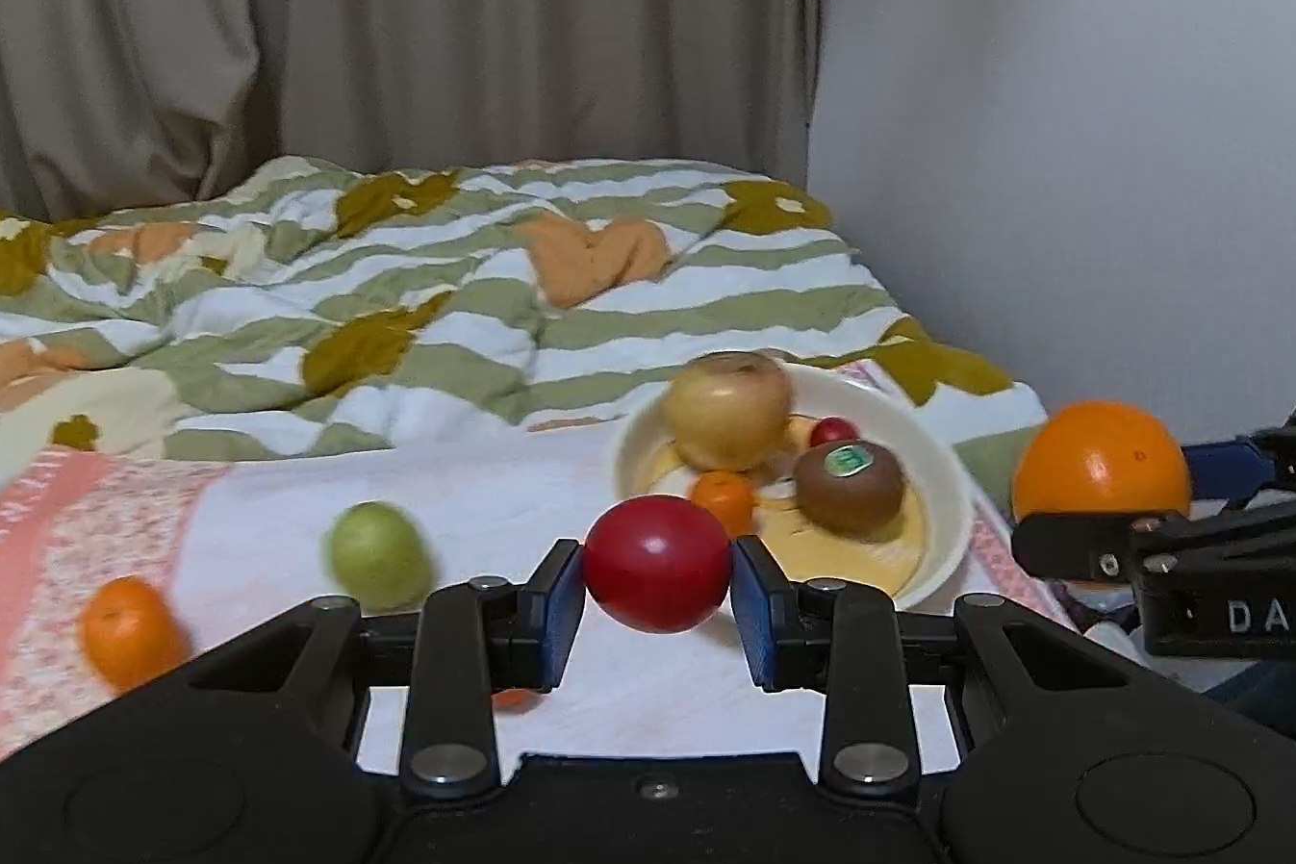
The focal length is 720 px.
(1) Wider than 0.1 m? I mean the kiwi. (yes/no)
Solution: No.
(2) Which of these two is further from the camera: the small red fruit, the kiwi?
Solution: The kiwi.
(3) Does the white bowl or the large orange sit farther from the camera?
Solution: The white bowl.
(4) distance the small red fruit @ x=656, y=563 and the kiwi @ x=851, y=484
Solution: Approx. 0.24 m.
